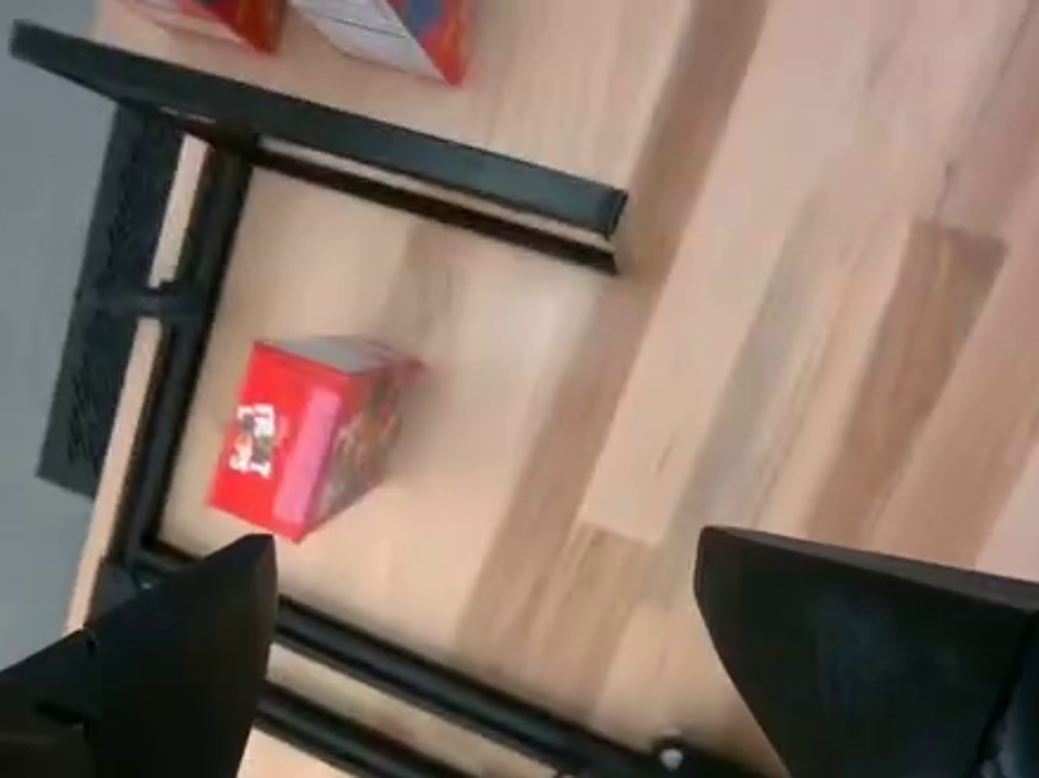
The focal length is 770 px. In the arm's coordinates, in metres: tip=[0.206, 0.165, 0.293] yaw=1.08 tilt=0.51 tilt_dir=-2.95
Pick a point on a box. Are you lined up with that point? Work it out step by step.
Box: at (314, 428)
Going straight down, the gripper lands at: (633, 494)
Gap right in the image: about -0.111 m
Gap up in the image: about 0.029 m
Image right, in the arm's axes = (cos(yaw), sin(yaw)) = (cos(1.08), sin(1.08)) = (0.471, 0.882)
Image up, in the arm's axes = (-sin(yaw), cos(yaw)) = (-0.882, 0.471)
Move = gap right * image right + gap up * image up = -0.111 * (0.471, 0.882) + 0.029 * (-0.882, 0.471) = (-0.078, -0.084) m
New position = tip + move = (0.206, 0.165) + (-0.078, -0.084) = (0.128, 0.081) m
Distance to move = sqrt((-0.078)^2 + (-0.084)^2) = 0.115 m
Lined up (within 0.02 m)? 0.115 >= 0.02, so no
